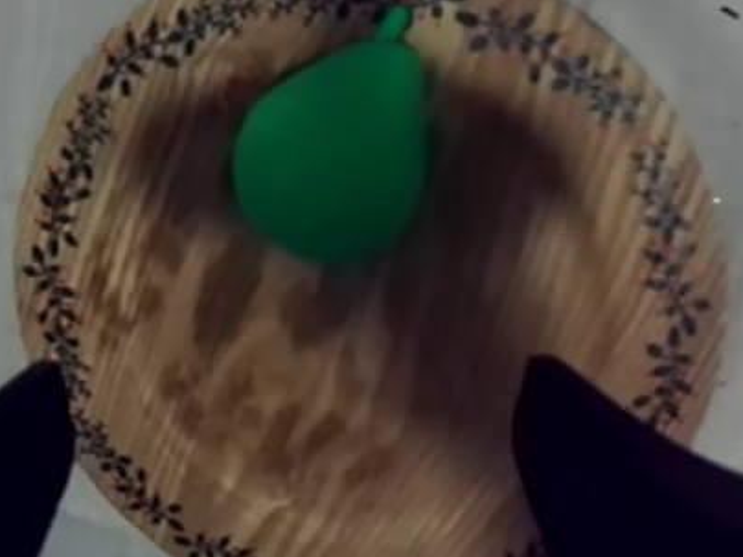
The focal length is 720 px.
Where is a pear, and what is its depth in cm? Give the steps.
Pixel: (337, 159)
Edges: (331, 52), (331, 265)
Apparent size = 265 − 52 = 213 px
Real size ≈ 7.4 cm
Depth = focal length × real size ÷ apparent size = 720 × 7.4 ÷ 213 = 25.0 cm
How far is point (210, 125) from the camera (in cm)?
28.5
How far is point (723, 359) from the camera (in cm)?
26.3
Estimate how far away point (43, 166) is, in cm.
30.2
